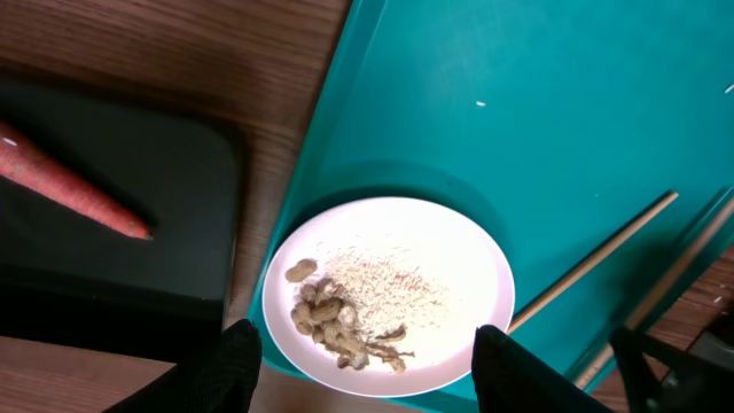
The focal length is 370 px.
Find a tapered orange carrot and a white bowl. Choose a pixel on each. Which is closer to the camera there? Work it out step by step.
Tapered orange carrot: pixel (29, 166), depth ≈ 22.8 cm
White bowl: pixel (375, 225), depth ≈ 26.3 cm
Comparison: 22.8 < 26.3
Closer: tapered orange carrot
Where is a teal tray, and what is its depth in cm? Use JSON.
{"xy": [529, 113], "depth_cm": 23.5}
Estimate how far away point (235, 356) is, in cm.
7.9
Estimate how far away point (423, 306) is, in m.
0.28
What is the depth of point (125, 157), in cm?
24.6
